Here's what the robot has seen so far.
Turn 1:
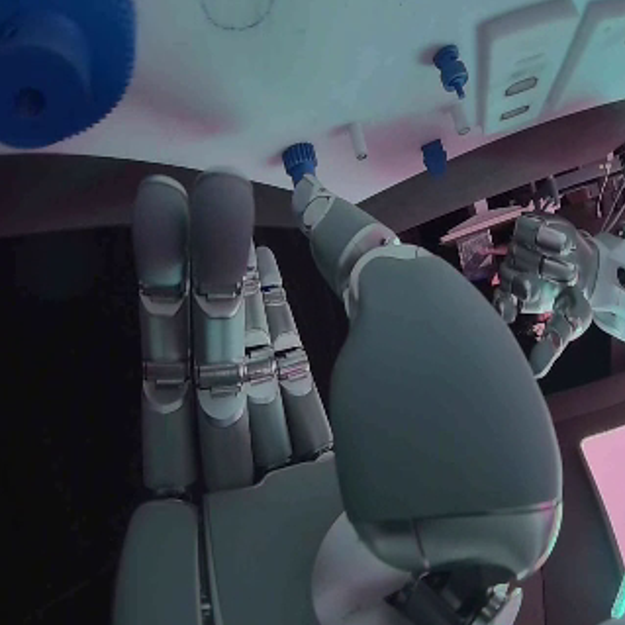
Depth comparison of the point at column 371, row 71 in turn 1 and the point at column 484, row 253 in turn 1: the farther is the point at column 484, row 253 in turn 1.
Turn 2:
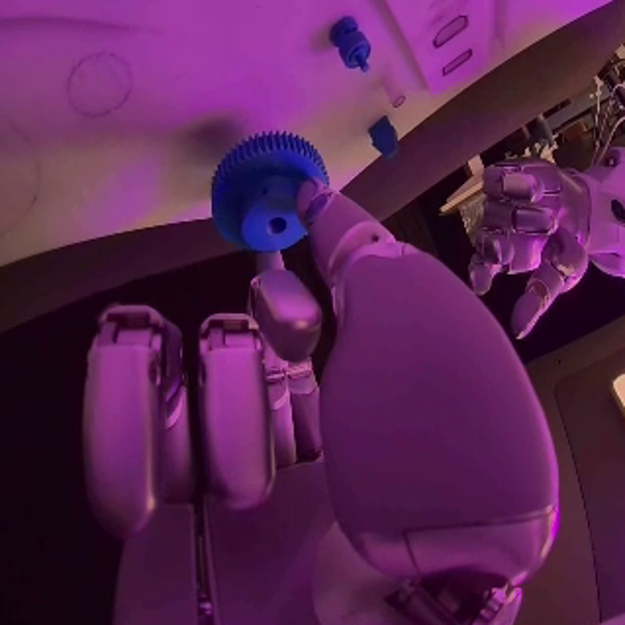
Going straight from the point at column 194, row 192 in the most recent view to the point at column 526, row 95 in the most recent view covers 430 millimeters.
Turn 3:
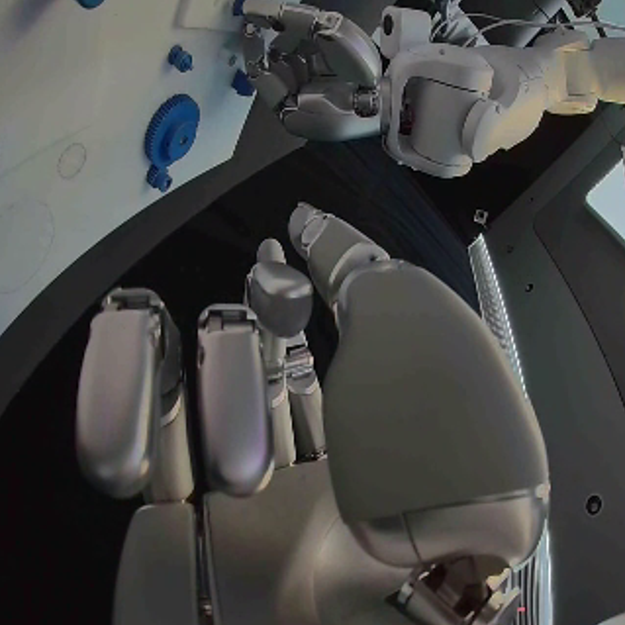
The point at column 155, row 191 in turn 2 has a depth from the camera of 129 millimeters.
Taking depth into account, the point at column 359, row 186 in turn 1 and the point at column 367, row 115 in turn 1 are 126 millimeters apart.
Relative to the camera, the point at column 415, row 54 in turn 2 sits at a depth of 114 millimeters.
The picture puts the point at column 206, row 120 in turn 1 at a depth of 108 millimeters.
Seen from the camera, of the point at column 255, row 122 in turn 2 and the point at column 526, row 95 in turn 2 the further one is the point at column 526, row 95 in turn 2.
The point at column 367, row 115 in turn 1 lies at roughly 141 millimeters from the camera.
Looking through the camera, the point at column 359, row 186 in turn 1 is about 266 millimeters away.
